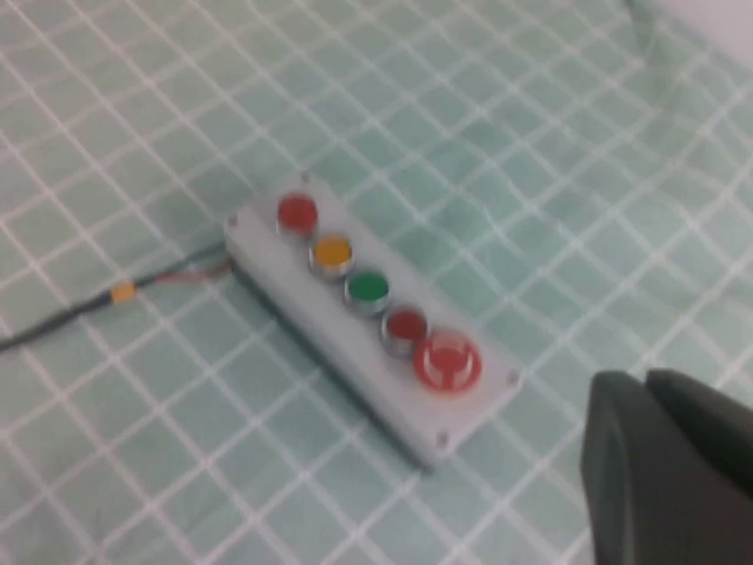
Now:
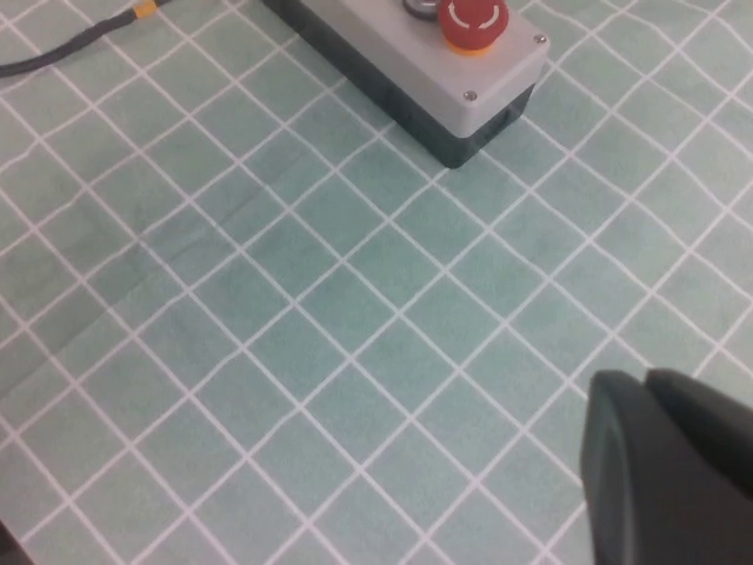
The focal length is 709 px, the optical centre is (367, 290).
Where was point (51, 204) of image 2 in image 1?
[8, 510]
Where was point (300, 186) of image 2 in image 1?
[267, 494]
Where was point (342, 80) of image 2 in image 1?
[317, 372]
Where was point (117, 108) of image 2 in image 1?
[85, 399]
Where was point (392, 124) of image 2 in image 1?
[364, 422]
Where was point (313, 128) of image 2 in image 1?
[284, 426]
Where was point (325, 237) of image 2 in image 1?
[290, 555]
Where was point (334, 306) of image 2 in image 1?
out of view
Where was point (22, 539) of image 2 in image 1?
out of view
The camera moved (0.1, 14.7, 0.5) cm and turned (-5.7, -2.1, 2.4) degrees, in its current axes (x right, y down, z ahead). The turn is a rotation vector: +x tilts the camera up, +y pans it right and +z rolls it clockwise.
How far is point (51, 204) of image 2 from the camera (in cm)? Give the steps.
Same point in image 1: (8, 510)
Lens distortion: small
With the camera's turn undone = (8, 510) rotated by (5.7, 2.1, -2.4) degrees = (56, 445)
Parallax in y = 445 - 204 = 241 px
Pixels from centre = 445 - 290 = 155 px
Depth = (focal length · move down - pixels from centre · move ahead) / parallax = (709 · 14.7 - 155 · 0.5) / 241 = (10422.3 - 77.5) / 241 = 10344.8 / 241 = 42.9 cm
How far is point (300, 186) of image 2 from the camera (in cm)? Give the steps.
Same point in image 1: (267, 494)
Lens distortion: small
With the camera's turn undone = (267, 494) rotated by (5.7, 2.1, -2.4) degrees = (302, 422)
Parallax in y = 422 - 186 = 236 px
Pixels from centre = 422 - 290 = 132 px
Depth = (focal length · move down - pixels from centre · move ahead) / parallax = (709 · 14.7 - 132 · 0.5) / 236 = (10422.3 - 66) / 236 = 10356.3 / 236 = 43.9 cm
